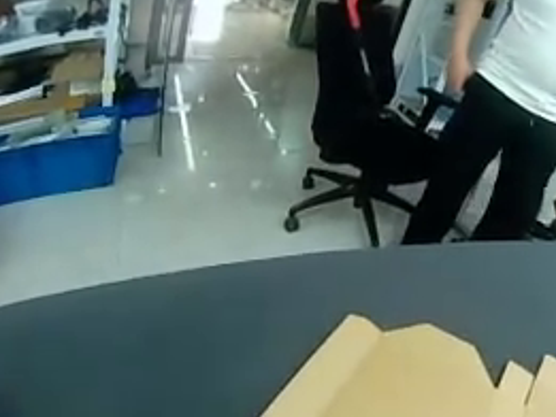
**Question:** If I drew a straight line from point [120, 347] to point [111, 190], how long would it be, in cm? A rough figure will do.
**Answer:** ~177 cm

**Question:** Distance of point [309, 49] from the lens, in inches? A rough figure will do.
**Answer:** It's roughly 181 in from the lens.

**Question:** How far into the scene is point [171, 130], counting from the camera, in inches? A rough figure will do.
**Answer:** Around 104 in.

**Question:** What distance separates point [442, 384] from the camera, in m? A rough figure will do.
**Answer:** The camera is 0.41 m from point [442, 384].

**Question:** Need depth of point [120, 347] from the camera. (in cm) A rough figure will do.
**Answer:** About 42 cm from the camera.

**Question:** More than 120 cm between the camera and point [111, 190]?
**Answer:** yes

